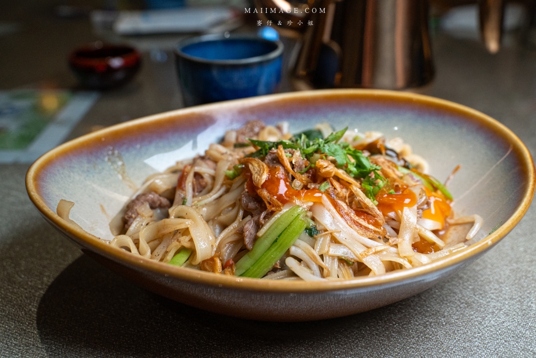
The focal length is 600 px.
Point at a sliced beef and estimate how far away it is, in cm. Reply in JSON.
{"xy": [140, 202], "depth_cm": 31.8}
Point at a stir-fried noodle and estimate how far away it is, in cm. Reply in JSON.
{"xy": [292, 208], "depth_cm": 28.1}
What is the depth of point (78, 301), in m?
0.292
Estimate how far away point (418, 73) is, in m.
0.438
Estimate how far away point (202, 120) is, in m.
0.369
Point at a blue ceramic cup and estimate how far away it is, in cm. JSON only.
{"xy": [228, 67], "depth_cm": 39.5}
